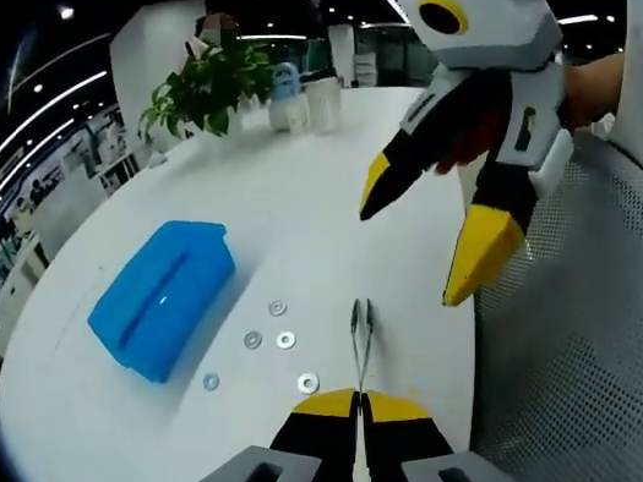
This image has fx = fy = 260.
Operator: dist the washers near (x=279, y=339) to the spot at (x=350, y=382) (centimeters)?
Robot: 7.0cm.
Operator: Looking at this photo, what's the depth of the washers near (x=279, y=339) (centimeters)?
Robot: 20.4cm.
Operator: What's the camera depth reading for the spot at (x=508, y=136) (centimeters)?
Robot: 8.6cm.
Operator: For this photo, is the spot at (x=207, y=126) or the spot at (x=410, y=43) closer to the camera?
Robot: The spot at (x=207, y=126).
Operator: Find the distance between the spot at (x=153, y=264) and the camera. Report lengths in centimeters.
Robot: 27.6cm.
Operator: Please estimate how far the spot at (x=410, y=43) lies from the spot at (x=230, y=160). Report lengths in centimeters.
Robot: 610.0cm.
